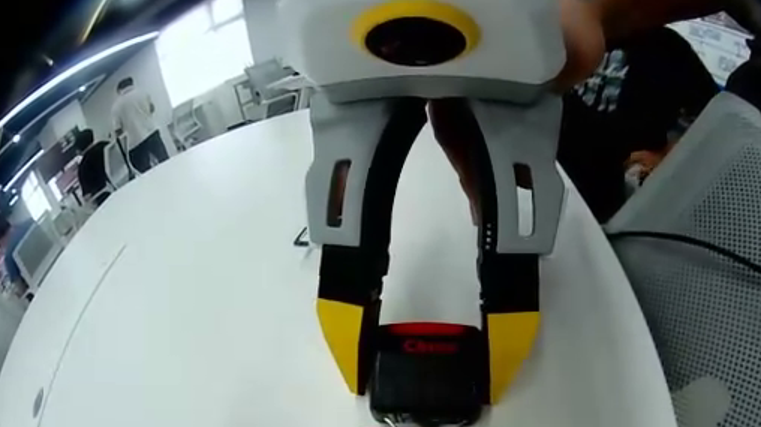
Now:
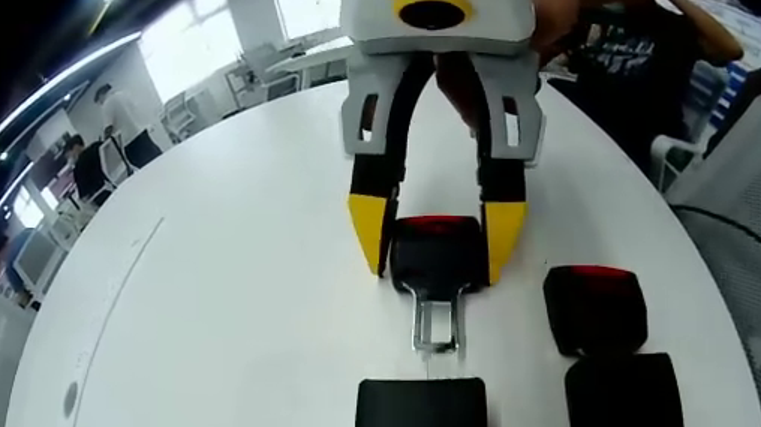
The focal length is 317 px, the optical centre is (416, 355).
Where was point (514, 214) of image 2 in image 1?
moved
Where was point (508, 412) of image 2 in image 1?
out of view
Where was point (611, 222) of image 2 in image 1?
hidden
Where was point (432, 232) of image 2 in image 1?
moved
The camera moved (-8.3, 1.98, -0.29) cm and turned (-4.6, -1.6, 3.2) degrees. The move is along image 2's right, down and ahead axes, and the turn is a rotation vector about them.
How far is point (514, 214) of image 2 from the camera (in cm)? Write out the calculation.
Match in image 1: it moved, so can't triangulate
Depth ~ 14.5 cm
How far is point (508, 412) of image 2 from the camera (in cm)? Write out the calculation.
Match in image 1: out of view, so can't triangulate
Depth ~ 14.1 cm
